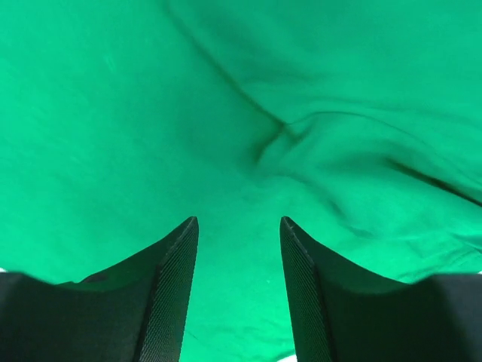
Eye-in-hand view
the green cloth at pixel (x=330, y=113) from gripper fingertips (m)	0.075
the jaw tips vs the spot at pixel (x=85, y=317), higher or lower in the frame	higher
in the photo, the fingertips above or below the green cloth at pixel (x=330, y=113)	below
